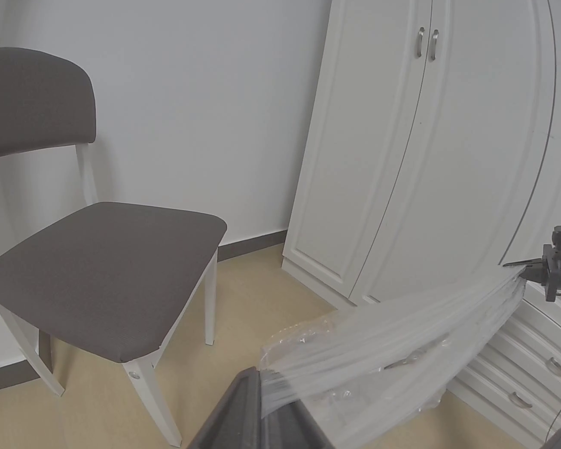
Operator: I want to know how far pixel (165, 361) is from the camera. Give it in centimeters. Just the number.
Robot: 53.1
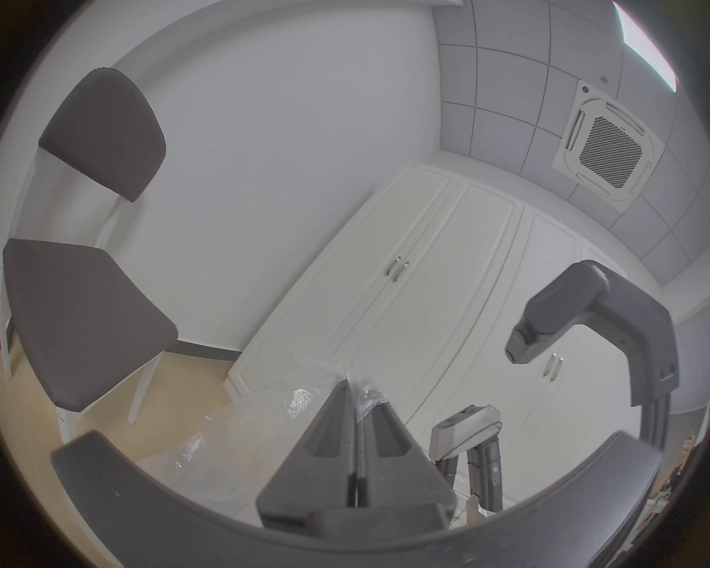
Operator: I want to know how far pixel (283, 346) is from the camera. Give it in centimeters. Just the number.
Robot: 85.1
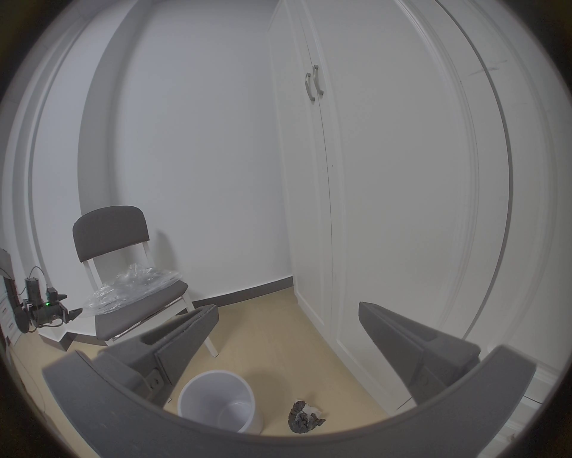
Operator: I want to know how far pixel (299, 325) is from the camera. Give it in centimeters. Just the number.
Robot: 79.1
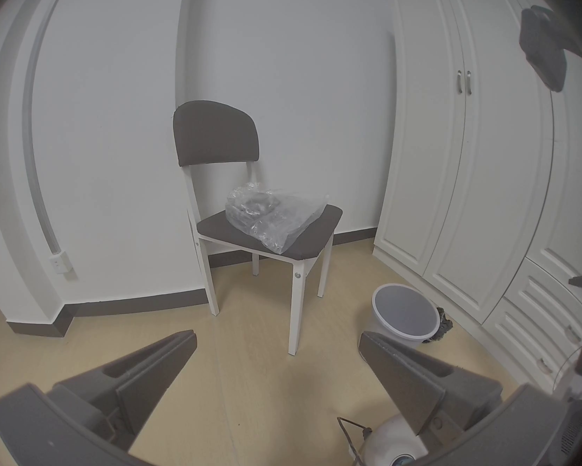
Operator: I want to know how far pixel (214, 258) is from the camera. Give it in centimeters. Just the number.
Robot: 98.2
